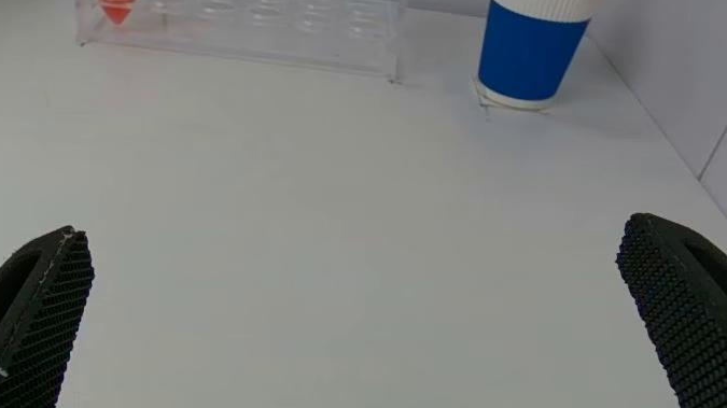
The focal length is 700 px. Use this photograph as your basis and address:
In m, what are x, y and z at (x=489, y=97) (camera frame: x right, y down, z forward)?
(0.089, -0.076, 0.526)

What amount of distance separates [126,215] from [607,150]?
323 mm

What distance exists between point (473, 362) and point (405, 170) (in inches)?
6.14

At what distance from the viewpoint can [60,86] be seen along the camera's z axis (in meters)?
0.450

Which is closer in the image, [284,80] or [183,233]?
[183,233]

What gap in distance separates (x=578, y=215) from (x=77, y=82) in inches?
12.90

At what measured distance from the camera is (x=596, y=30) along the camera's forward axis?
2.240ft

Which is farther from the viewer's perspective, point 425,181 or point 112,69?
point 112,69

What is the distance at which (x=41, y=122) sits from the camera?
1.345 ft

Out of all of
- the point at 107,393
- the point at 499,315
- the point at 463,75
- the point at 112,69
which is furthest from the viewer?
the point at 463,75

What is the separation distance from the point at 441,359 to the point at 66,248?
0.707 feet

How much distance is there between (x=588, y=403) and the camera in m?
0.292

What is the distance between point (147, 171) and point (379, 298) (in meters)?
0.153

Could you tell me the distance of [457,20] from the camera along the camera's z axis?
669 mm

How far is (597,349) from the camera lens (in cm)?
32.0

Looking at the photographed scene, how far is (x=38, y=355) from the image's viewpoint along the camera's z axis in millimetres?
92

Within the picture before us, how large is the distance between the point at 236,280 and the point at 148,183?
0.302 ft

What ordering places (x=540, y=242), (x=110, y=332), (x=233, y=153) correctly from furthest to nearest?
(x=233, y=153)
(x=540, y=242)
(x=110, y=332)

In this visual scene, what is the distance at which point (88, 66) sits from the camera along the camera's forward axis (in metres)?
0.480

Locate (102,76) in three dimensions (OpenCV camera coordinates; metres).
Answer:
(-0.177, -0.086, 0.471)

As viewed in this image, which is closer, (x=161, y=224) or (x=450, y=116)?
(x=161, y=224)

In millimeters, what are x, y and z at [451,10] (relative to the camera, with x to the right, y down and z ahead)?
(83, -185, 708)

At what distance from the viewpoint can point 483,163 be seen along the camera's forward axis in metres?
0.450
